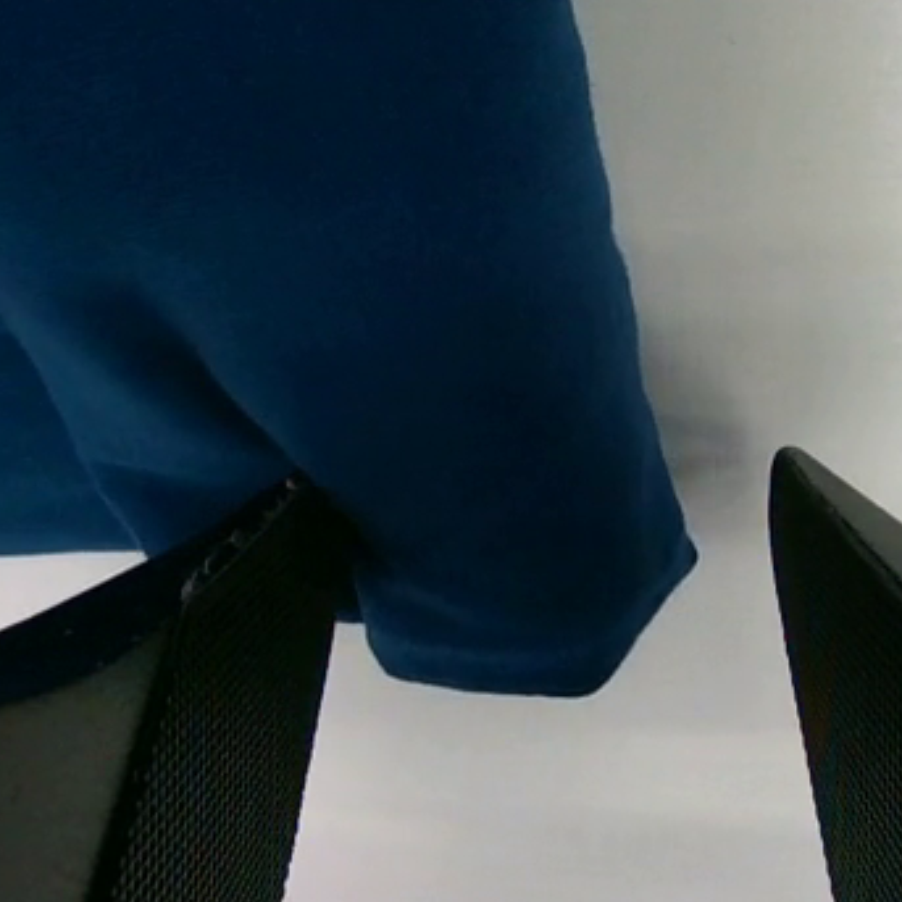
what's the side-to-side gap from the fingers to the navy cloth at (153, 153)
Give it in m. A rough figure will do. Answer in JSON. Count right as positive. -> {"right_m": -0.04}
